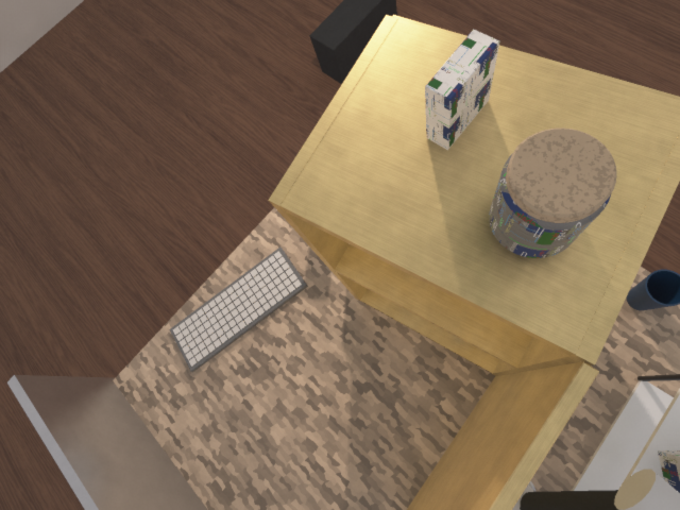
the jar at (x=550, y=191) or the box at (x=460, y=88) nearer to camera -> jar
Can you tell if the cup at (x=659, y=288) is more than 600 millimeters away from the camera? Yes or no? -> yes
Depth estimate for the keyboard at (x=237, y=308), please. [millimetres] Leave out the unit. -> 1057
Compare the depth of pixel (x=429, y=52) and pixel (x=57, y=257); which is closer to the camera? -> pixel (x=429, y=52)
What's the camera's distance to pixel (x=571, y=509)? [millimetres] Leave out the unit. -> 548
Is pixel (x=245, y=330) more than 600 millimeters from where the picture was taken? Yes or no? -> yes
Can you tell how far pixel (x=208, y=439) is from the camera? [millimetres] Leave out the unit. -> 993
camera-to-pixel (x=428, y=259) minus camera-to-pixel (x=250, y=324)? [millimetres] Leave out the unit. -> -619
